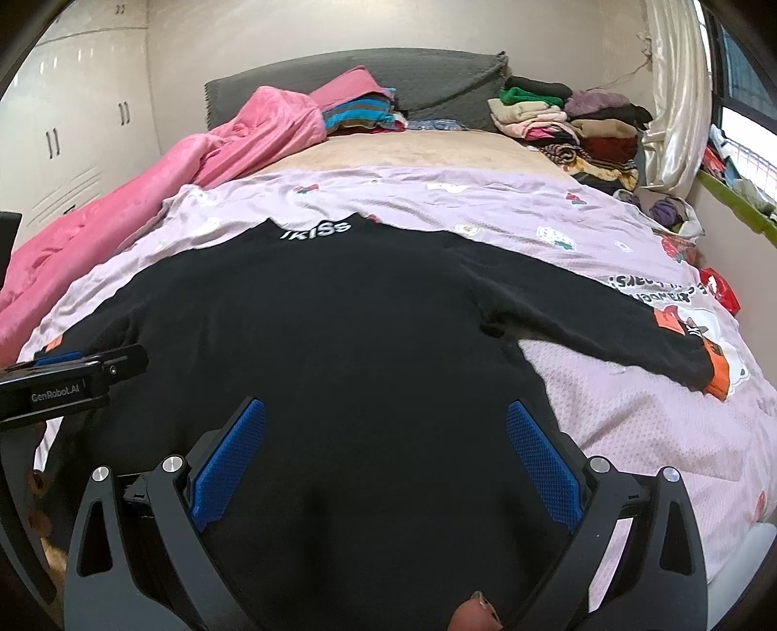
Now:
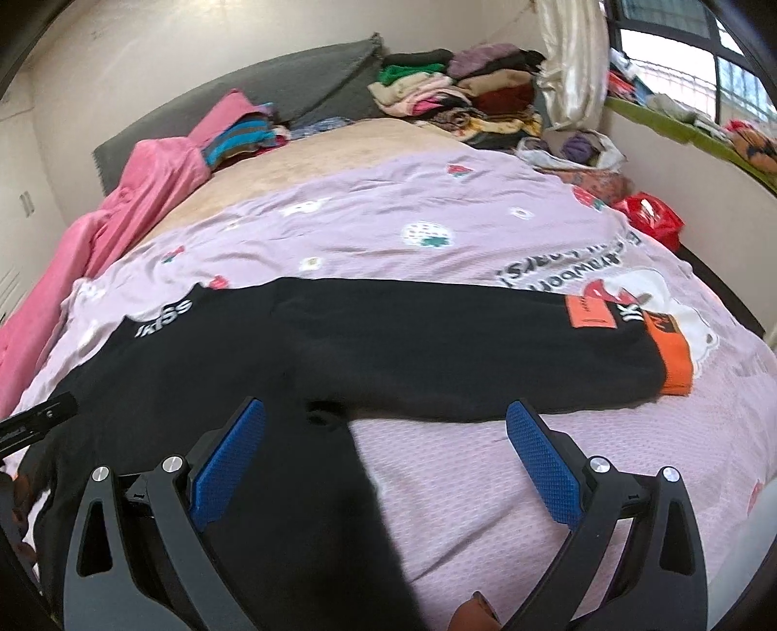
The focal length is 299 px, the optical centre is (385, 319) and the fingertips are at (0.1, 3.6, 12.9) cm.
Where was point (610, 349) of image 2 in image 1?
[680, 346]
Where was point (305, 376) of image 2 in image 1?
[477, 301]
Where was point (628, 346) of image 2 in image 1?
[691, 349]
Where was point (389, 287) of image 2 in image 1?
[536, 263]
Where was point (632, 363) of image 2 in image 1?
[693, 360]
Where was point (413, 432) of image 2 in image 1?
[567, 353]
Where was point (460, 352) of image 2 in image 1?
[591, 315]
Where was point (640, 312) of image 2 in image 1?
[700, 333]
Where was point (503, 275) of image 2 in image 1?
[613, 281]
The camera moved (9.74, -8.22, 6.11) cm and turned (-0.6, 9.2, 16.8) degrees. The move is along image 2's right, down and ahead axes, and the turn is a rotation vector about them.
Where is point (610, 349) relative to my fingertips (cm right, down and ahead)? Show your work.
Match in image 1: (680, 346)
Lens distortion: too large to triangulate
Depth ≈ 18.1 cm
Right of the camera ≈ 17.3 cm
Down from the camera ≈ 2.3 cm
From the fingertips = (right, down, depth) - fingertips = (17.3, 2.3, 18.1) - (0.1, 3.6, 12.9) = (17.2, -1.3, 5.2) cm
Between the fingers? no
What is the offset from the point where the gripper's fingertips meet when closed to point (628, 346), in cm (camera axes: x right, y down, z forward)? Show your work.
Match in image 1: (691, 349)
Lens distortion: too large to triangulate
Depth ≈ 17.6 cm
Right of the camera ≈ 19.0 cm
Down from the camera ≈ 2.2 cm
From the fingertips = (right, down, depth) - fingertips = (19.0, 2.2, 17.6) - (0.1, 3.6, 12.9) = (18.9, -1.4, 4.7) cm
Between the fingers? no
